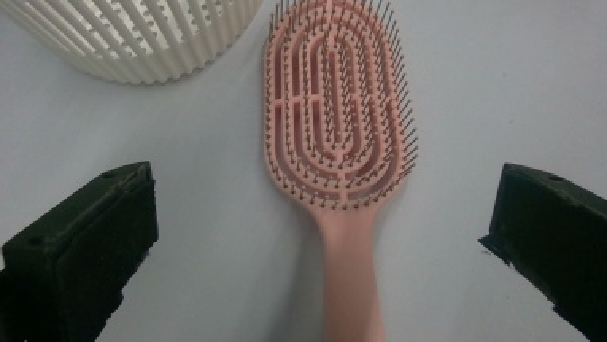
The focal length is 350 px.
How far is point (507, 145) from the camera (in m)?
0.183
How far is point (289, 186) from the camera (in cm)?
16.0
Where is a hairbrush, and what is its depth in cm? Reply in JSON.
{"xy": [340, 131], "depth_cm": 17.0}
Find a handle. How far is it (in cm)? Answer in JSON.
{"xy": [351, 314], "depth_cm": 13.6}
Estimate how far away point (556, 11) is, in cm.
21.1
